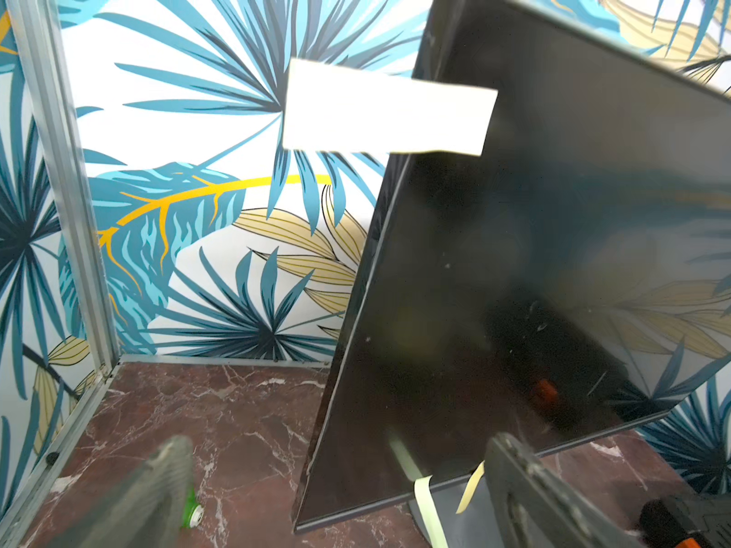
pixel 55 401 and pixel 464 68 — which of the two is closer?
pixel 464 68

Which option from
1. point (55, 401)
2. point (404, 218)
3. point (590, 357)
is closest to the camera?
point (404, 218)

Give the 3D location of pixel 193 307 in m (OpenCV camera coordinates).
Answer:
(-0.337, 0.062, 0.571)

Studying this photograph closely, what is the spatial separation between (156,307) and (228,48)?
0.436 meters

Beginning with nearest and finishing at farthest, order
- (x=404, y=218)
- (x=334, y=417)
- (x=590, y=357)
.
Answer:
(x=404, y=218) < (x=334, y=417) < (x=590, y=357)

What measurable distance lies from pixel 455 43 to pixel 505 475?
11.8 cm

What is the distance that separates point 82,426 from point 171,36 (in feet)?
1.825

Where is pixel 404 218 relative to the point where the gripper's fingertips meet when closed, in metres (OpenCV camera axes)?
(0.024, -0.071, 0.030)

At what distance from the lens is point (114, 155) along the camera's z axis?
16.74 inches

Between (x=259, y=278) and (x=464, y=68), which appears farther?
(x=259, y=278)

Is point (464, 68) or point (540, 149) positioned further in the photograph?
point (540, 149)

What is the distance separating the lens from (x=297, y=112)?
2.97 inches

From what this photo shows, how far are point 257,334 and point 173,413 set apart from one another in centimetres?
19.7

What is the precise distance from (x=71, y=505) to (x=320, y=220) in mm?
512

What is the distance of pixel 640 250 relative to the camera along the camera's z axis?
0.209 m

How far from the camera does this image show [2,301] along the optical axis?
0.338 metres

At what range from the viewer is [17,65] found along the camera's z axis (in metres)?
0.329

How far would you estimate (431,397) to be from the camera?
0.218 m

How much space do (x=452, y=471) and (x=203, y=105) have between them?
54.0 cm

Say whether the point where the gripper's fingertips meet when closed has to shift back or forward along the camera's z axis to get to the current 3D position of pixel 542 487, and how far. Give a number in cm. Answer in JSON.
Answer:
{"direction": "back", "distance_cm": 2.0}

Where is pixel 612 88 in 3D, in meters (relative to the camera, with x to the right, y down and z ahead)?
(0.095, -0.068, 0.128)

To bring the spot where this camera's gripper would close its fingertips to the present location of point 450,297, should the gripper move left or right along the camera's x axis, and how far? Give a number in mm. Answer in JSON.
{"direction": "right", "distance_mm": 52}

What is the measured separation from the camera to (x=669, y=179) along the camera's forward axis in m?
0.177

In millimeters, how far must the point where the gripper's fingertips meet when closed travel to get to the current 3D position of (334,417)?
99

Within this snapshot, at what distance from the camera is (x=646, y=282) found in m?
0.238

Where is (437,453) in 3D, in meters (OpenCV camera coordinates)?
(0.062, 0.150, 0.280)

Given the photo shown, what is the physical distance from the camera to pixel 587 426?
1.342ft
